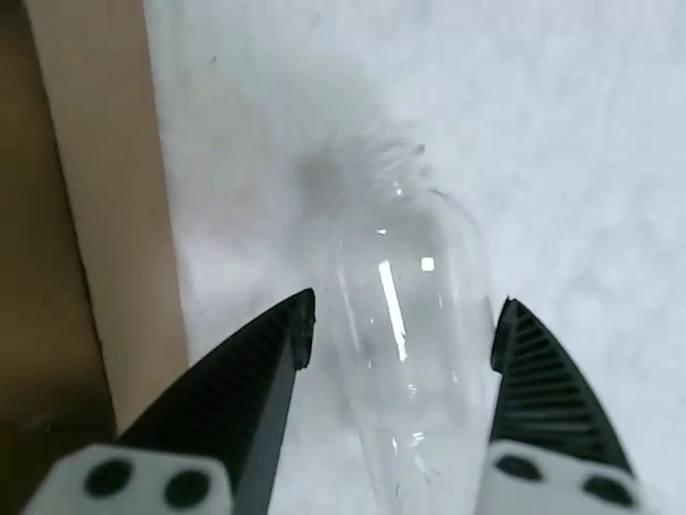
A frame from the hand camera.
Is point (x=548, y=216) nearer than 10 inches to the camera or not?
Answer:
Yep.
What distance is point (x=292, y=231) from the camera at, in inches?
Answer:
It's roughly 5.6 inches from the lens.
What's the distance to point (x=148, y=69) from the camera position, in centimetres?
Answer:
I'd estimate 12.7 centimetres.
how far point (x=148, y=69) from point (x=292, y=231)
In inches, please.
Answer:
2.2 inches
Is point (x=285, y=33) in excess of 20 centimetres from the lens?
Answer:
Nope.
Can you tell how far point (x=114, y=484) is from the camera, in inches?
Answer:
Roughly 2.8 inches.
